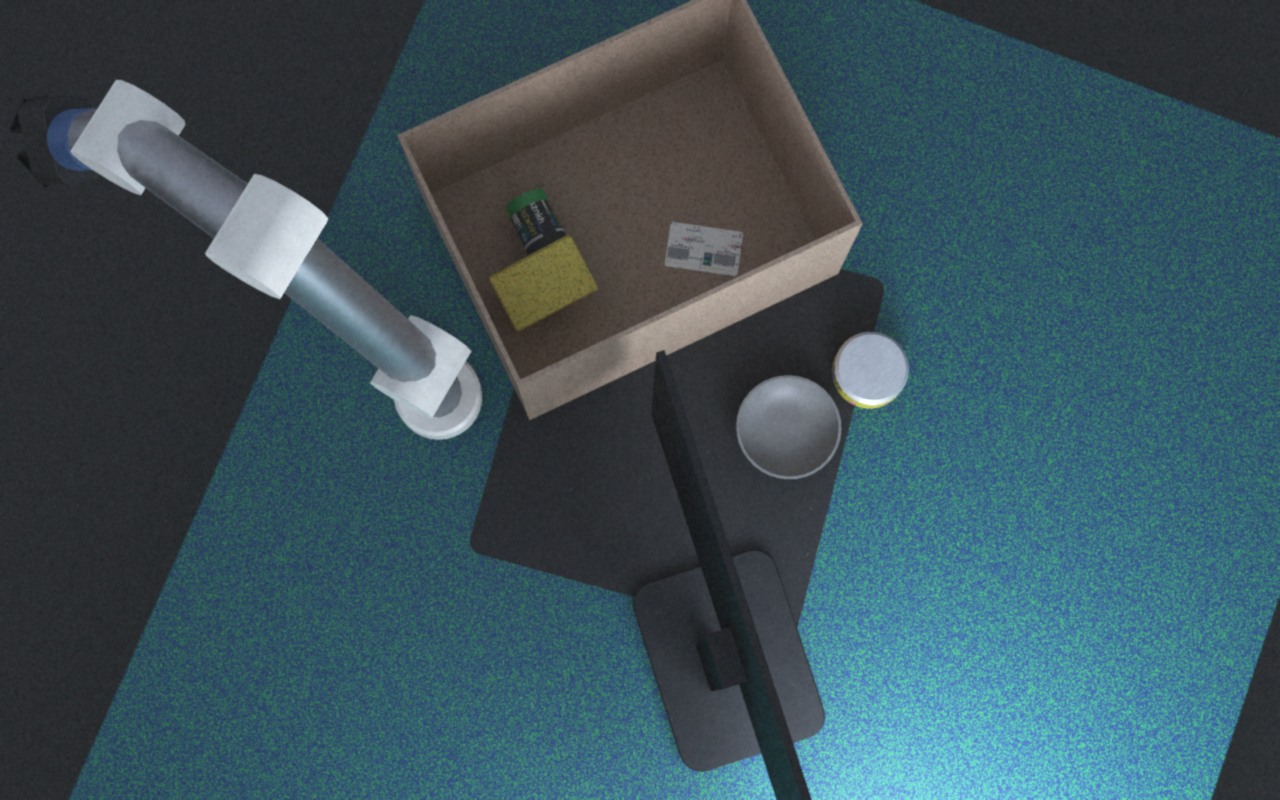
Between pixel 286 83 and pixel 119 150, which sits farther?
pixel 286 83

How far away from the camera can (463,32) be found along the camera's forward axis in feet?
6.93

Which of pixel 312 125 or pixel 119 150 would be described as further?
pixel 312 125

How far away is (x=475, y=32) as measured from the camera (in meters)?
2.11

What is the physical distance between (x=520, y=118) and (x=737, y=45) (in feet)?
0.86

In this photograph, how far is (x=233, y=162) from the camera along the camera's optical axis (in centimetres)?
278.3

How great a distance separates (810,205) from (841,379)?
7.97 inches

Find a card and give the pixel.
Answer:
(703,249)

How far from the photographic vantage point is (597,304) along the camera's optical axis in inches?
80.78

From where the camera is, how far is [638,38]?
1.91 m

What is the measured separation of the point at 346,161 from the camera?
2785 mm

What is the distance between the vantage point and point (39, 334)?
8.969 ft

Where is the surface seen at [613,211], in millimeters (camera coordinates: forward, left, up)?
(2071, 31, 222)

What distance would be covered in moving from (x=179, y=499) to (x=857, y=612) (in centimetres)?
118.2

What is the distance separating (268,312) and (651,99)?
2.972 ft

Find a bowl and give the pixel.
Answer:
[788, 427]

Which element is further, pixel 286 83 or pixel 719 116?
pixel 286 83

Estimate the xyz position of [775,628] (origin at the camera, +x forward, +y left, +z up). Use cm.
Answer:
(198.2, -15.3, -25.8)

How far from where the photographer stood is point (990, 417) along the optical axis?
2036 millimetres
